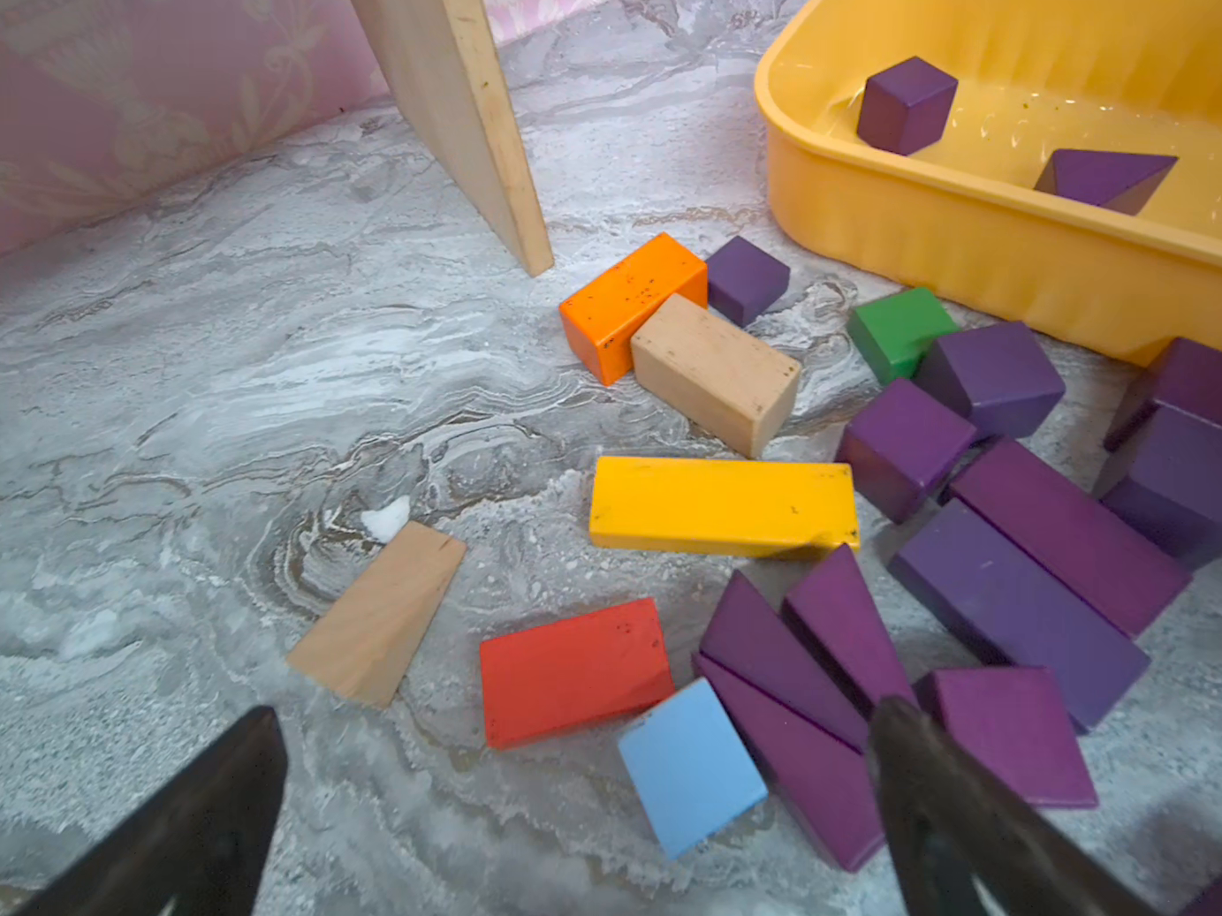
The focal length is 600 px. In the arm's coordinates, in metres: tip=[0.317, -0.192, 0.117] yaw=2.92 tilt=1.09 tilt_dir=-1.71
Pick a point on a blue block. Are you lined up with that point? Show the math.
Blue block: at (700, 784)
Where the gripper would land if it went straight down: (627, 772)
Gap right in the image ≈ 0.019 m
Gap up in the image ≈ -0.003 m
Image right, in the arm's axes = (cos(yaw), sin(yaw)) = (cos(2.92), sin(2.92)) = (-0.976, 0.220)
Image up, in the arm's axes = (-sin(yaw), cos(yaw)) = (-0.220, -0.976)
Move = gap right × image right + gap up × image up = 0.019 × (-0.976, 0.220) + (-0.003) × (-0.220, -0.976) = (-0.018, 0.007) m
Goal = tip + move = (0.317, -0.192) + (-0.018, 0.007) = (0.299, -0.185) m
Length of the move = √((-0.018)² + 0.007²) = 0.019 m
Lined up (within 0.02 m)? 0.019 < 0.02, so yes
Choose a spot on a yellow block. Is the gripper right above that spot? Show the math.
Yellow block: at (664, 504)
Where the gripper would land if it went straight down: (627, 772)
Gap right in the image ≈ 0.016 m
Gap up in the image ≈ 0.077 m
Image right, in the arm's axes = (cos(yaw), sin(yaw)) = (cos(2.92), sin(2.92)) = (-0.976, 0.220)
Image up, in the arm's axes = (-sin(yaw), cos(yaw)) = (-0.220, -0.976)
Move = gap right × image right + gap up × image up = 0.016 × (-0.976, 0.220) + 0.077 × (-0.220, -0.976) = (-0.033, -0.072) m
Goal = tip + move = (0.317, -0.192) + (-0.033, -0.072) = (0.284, -0.264) m
Length of the move = √((-0.033)² + (-0.072)²) = 0.079 m
Lined up (within 0.02 m)? 0.079 ≥ 0.02, so no
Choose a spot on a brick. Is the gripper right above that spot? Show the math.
Brick: at (1111, 567)
Where the gripper would land if it went straight down: (627, 772)
Gap right in the image ≈ 0.146 m
Gap up in the image ≈ 0.047 m
Image right, in the arm's axes = (cos(yaw), sin(yaw)) = (cos(2.92), sin(2.92)) = (-0.976, 0.220)
Image up, in the arm's axes = (-sin(yaw), cos(yaw)) = (-0.220, -0.976)
Move = gap right × image right + gap up × image up = 0.146 × (-0.976, 0.220) + 0.047 × (-0.220, -0.976) = (-0.153, -0.014) m
Goal = tip + move = (0.317, -0.192) + (-0.153, -0.014) = (0.164, -0.206) m
Length of the move = √((-0.153)² + (-0.014)²) = 0.154 m
Lined up (within 0.02 m)? 0.154 ≥ 0.02, so no
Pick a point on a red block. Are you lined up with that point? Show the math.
Red block: at (570, 674)
Where the gripper would land if it went straight down: (627, 772)
Gap right in the image ≈ -0.018 m
Gap up in the image ≈ 0.026 m
Image right, in the arm's axes = (cos(yaw), sin(yaw)) = (cos(2.92), sin(2.92)) = (-0.976, 0.220)
Image up, in the arm's axes = (-sin(yaw), cos(yaw)) = (-0.220, -0.976)
Move = gap right × image right + gap up × image up = -0.018 × (-0.976, 0.220) + 0.026 × (-0.220, -0.976) = (0.012, -0.029) m
Goal = tip + move = (0.317, -0.192) + (0.012, -0.029) = (0.329, -0.221) m
Length of the move = √(0.012² + (-0.029)²) = 0.031 m
Lined up (within 0.02 m)? 0.031 ≥ 0.02, so no
